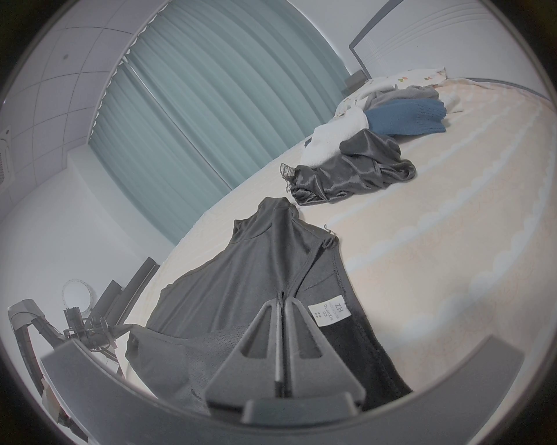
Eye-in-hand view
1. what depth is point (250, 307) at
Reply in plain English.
That's 17.0 cm.
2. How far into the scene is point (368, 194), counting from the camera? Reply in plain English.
Somewhere near 19.2 cm.
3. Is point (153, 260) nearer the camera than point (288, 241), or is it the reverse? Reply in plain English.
Going with point (288, 241).
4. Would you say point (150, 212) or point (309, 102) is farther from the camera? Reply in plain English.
The more distant is point (150, 212).
